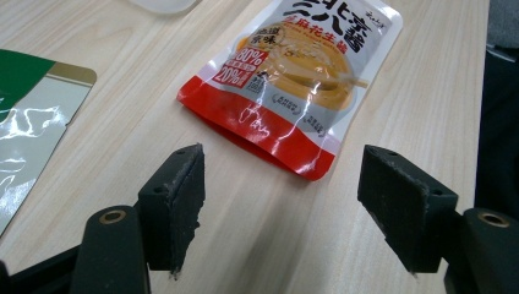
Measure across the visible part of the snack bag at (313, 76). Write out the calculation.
True span ≈ 8.8 cm
Opposite edges: (237, 37), (360, 100)
Span in pixels = √((360 - 237)² + (100 - 37)²) = 138 px
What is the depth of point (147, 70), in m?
0.165
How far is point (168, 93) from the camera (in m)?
0.159
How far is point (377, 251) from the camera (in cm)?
13.3
